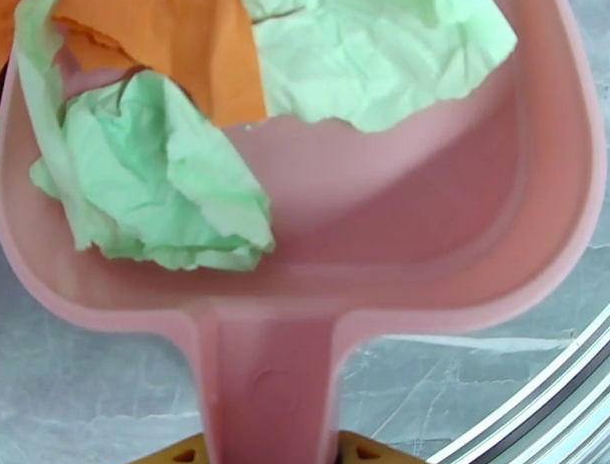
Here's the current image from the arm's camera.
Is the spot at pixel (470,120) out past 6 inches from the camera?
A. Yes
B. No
B. No
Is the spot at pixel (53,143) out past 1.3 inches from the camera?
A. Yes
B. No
A. Yes
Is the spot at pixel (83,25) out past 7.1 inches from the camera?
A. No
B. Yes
A. No
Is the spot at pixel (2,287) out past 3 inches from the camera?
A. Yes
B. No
A. Yes
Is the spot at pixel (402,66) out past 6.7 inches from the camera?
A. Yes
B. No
B. No
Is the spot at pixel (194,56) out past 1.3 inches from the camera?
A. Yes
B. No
A. Yes
